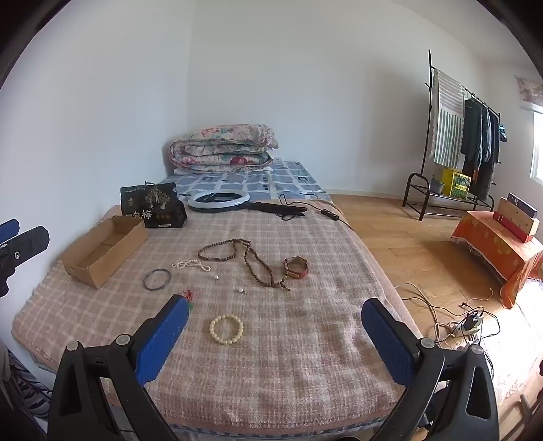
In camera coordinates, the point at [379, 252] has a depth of 1114 mm.
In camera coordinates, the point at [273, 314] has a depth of 351 mm.
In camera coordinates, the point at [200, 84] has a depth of 1384 mm.
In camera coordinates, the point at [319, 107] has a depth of 1552 mm.
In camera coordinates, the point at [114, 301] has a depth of 337 mm.
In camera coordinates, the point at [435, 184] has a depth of 1509 mm.
